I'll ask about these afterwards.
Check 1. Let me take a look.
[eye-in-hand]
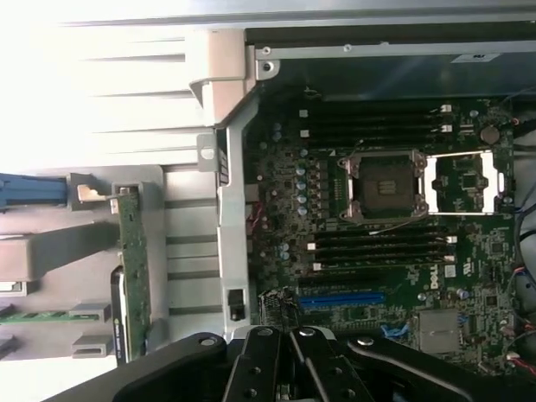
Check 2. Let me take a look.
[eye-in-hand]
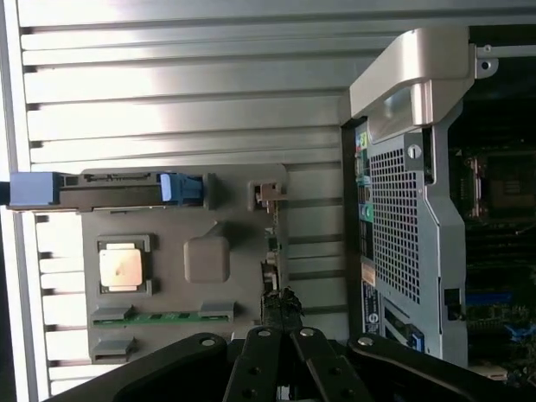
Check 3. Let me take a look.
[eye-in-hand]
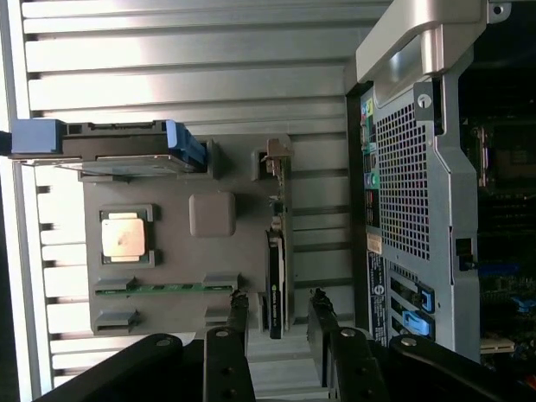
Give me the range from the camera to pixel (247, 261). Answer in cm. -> about 36.3 centimeters
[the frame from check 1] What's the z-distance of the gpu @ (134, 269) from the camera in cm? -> about 30.8 centimeters
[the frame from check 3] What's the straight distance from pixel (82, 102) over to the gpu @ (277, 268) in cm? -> about 27.0 centimeters
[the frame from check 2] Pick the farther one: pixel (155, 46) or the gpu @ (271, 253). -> pixel (155, 46)
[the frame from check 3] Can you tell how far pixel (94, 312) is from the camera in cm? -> about 35.5 centimeters
